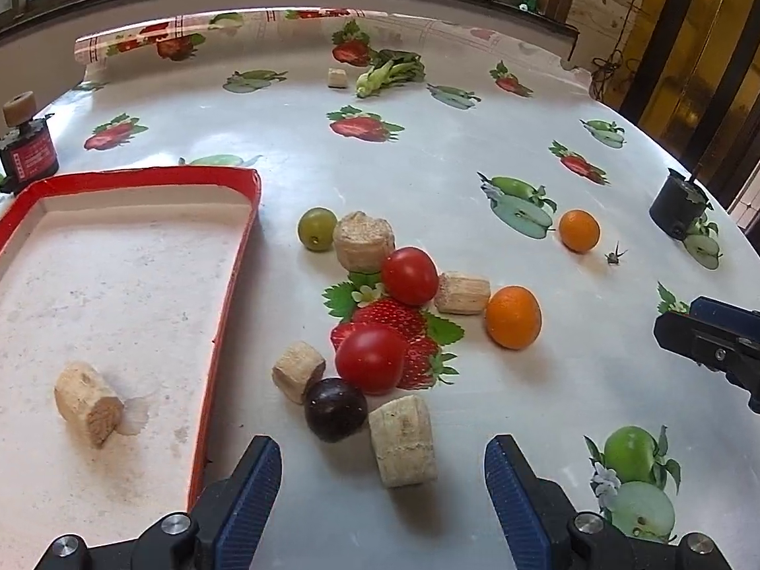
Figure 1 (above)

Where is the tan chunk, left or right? left
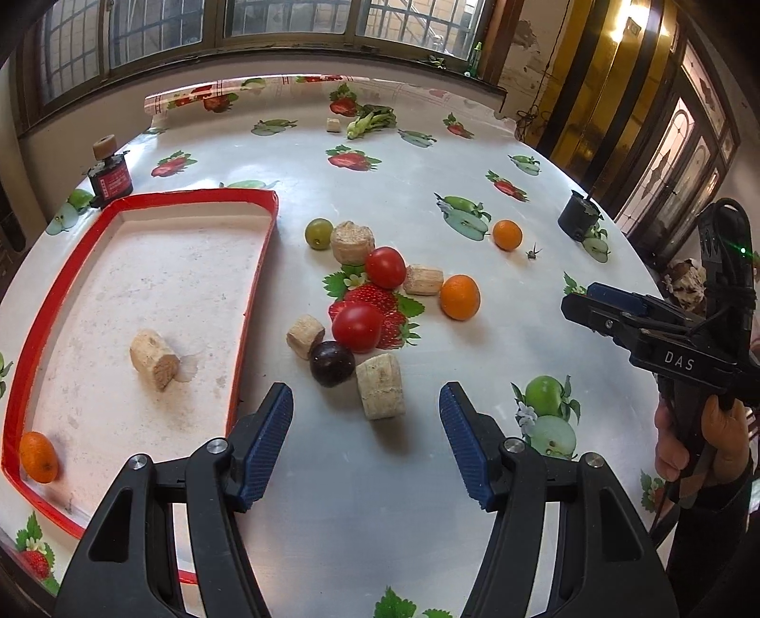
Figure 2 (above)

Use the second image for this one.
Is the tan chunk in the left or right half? left
